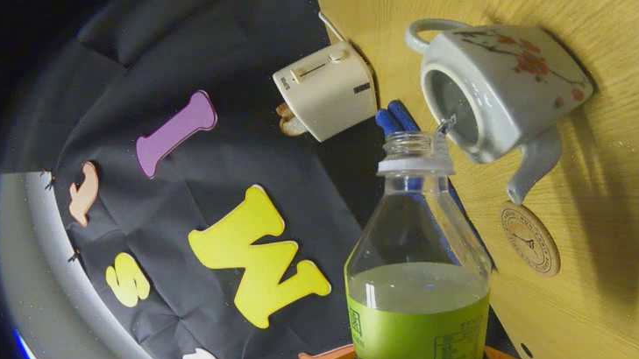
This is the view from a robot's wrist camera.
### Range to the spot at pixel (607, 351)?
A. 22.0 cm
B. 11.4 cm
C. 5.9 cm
B

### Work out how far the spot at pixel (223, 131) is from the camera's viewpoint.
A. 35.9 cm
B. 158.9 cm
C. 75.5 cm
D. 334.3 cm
C

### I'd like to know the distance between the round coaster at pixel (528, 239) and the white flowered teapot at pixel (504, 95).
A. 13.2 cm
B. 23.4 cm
B

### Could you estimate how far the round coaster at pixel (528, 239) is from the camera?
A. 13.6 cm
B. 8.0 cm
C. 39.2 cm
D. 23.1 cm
D

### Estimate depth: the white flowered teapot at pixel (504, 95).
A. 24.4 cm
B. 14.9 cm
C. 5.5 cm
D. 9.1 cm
D

